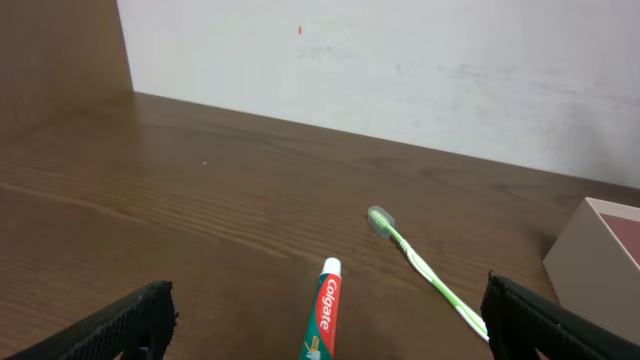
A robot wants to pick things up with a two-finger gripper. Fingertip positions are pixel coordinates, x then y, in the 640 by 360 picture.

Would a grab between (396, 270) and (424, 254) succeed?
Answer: Yes

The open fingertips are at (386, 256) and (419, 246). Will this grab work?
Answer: Yes

